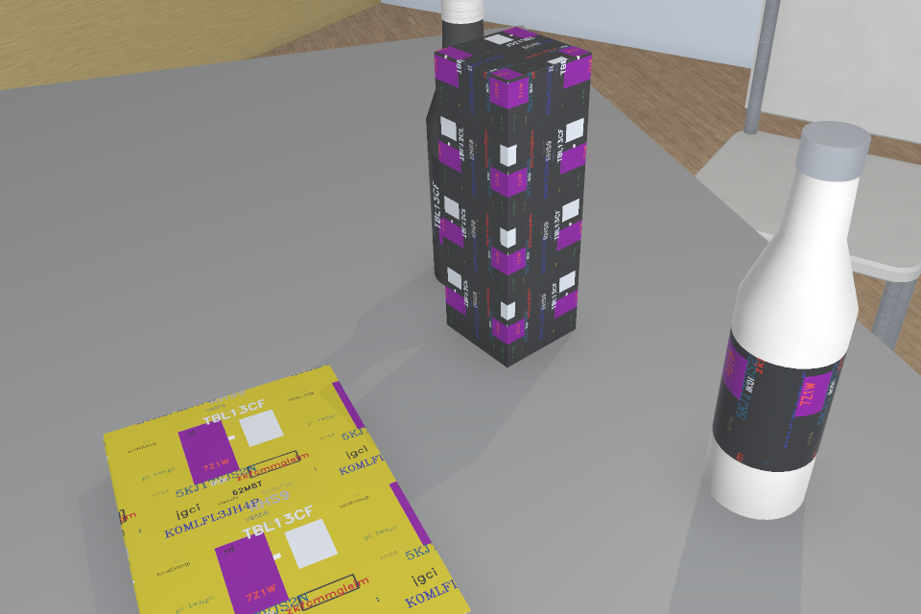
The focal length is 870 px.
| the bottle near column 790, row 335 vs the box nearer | bottle |
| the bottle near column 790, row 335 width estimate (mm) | 58 |
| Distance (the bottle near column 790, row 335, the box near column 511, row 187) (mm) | 196 |
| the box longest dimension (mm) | 229 |
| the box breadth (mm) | 97 |
